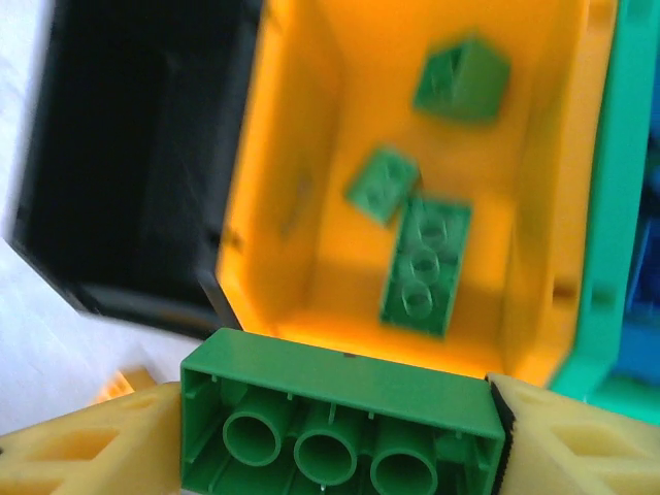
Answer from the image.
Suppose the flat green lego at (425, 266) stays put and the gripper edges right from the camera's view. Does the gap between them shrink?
yes

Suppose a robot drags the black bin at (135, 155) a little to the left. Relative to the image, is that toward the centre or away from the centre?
away from the centre

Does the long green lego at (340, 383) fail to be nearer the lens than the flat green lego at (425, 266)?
no

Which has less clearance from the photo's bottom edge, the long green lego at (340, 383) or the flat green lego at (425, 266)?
the long green lego

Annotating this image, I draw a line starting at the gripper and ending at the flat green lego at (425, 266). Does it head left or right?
right

